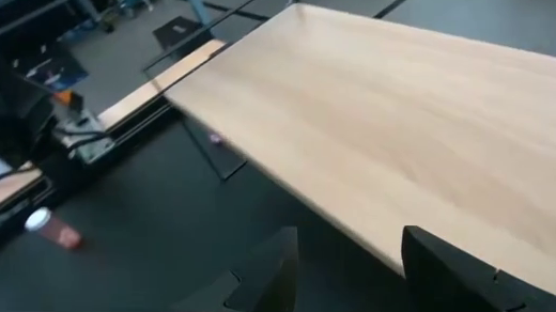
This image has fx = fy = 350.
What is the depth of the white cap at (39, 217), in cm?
40.2
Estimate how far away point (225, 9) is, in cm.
314.2
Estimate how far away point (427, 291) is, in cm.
8.7
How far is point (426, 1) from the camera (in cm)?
241.6
